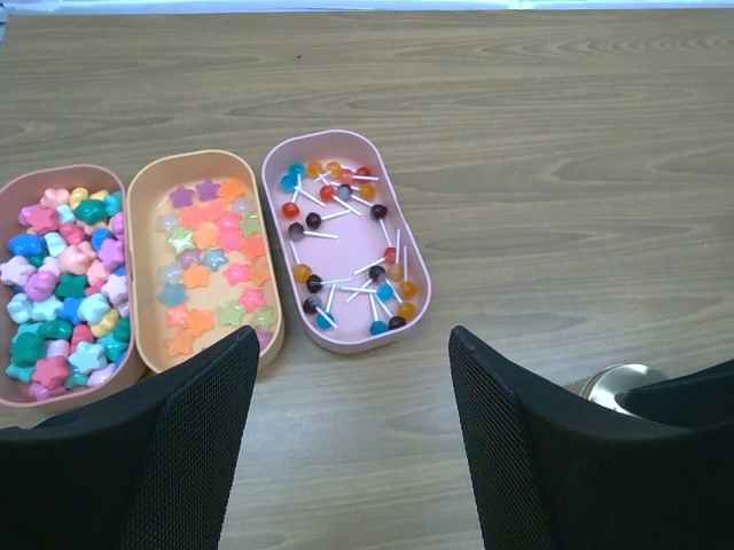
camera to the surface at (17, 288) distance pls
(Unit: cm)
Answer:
Approximately 34.2 centimetres.
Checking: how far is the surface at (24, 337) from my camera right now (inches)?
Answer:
Approximately 12.6 inches.
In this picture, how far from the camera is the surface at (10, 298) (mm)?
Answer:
Approximately 341 millimetres.
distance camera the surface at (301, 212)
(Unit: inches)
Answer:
Approximately 15.9 inches.
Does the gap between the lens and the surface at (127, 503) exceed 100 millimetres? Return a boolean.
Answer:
False
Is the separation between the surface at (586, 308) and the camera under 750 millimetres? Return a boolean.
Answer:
True
